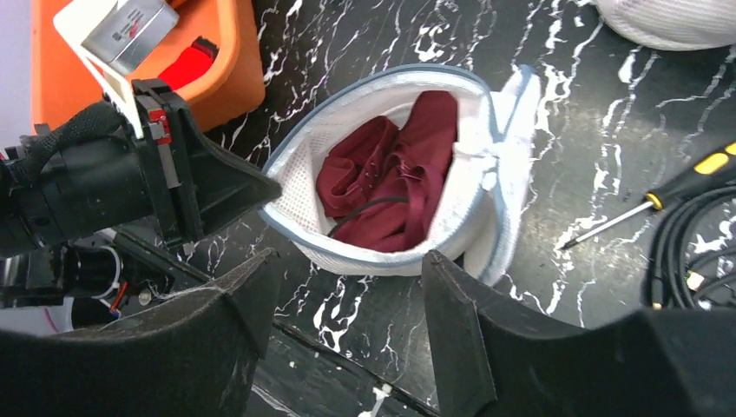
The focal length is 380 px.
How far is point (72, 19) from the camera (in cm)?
17.3
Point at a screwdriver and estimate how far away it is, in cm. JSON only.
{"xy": [712, 173], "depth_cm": 27.4}
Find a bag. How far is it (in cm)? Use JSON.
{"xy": [474, 228], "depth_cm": 24.8}
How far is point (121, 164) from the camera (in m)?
0.212
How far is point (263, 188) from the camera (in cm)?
29.8
